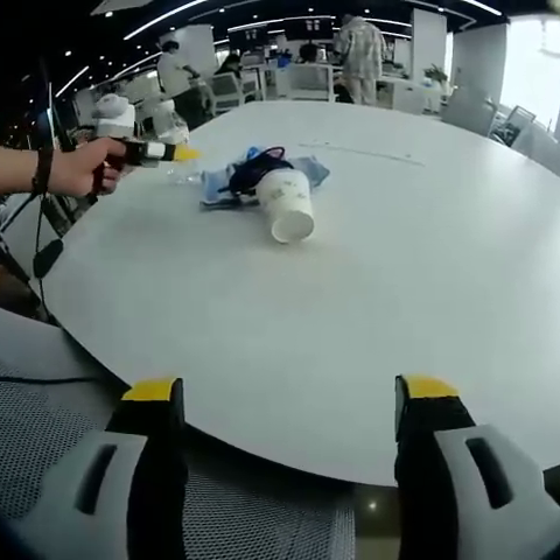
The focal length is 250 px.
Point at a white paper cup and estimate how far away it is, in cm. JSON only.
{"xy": [285, 198], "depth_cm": 27.7}
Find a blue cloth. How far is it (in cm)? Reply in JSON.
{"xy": [215, 180], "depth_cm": 40.0}
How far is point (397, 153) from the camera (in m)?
0.485
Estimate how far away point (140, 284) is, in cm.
28.2
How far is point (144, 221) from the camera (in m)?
0.375
